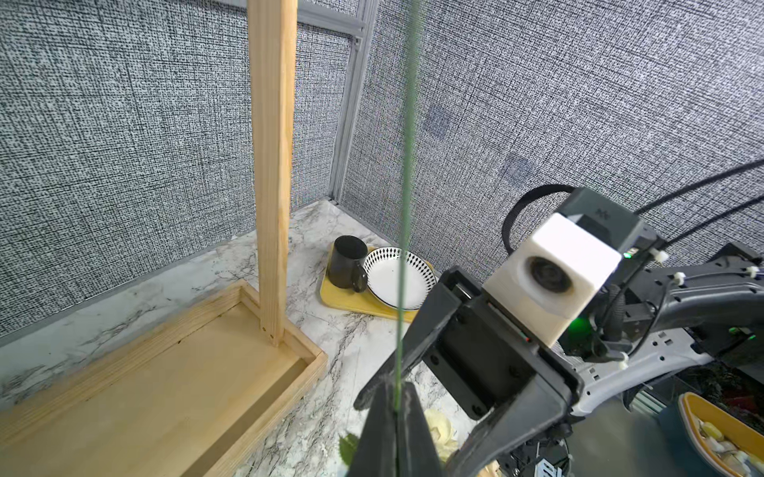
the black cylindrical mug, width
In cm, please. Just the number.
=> 7.5
